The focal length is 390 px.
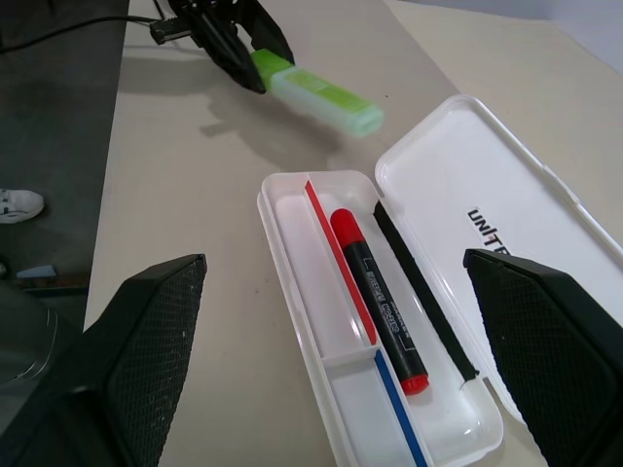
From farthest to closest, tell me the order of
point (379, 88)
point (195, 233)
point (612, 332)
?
point (379, 88) → point (195, 233) → point (612, 332)

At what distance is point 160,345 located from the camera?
0.071 m

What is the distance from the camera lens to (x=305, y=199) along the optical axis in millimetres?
289

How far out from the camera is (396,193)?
291 mm

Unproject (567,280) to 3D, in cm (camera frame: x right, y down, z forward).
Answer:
(5.0, 0.9, 7.3)

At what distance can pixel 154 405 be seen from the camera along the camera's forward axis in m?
0.068

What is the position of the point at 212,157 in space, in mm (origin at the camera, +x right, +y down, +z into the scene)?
(-74, -60, 302)

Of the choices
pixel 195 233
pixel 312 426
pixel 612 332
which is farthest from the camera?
pixel 195 233

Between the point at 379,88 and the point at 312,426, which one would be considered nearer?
the point at 312,426

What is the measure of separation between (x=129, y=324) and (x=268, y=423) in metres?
0.148

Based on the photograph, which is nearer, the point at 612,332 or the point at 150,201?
the point at 612,332

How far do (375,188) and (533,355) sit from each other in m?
0.232

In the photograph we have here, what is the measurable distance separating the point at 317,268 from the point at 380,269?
45 mm

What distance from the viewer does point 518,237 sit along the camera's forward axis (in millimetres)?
222

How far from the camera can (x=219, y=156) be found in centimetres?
30.5

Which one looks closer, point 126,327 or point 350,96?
point 126,327

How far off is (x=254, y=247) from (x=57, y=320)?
33.8 centimetres

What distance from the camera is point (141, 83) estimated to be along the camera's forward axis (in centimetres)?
33.9

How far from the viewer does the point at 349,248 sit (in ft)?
0.832

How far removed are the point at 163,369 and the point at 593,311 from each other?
0.256 ft

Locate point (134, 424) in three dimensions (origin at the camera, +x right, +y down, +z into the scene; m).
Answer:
(-0.028, 0.031, 0.061)

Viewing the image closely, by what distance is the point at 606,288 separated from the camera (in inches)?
7.42

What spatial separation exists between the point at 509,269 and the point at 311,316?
0.156m
